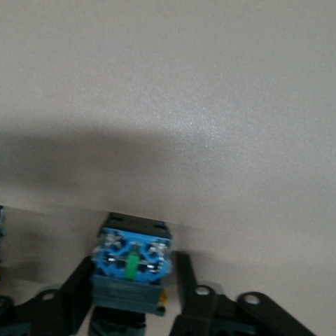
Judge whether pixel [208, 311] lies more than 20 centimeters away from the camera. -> nope
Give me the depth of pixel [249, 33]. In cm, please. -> 14.6 centimeters
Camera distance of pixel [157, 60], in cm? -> 14.1 centimeters
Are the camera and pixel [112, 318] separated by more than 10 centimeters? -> yep
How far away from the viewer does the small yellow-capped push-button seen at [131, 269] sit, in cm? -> 12.5 centimeters
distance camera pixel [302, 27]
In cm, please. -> 14.9 centimeters
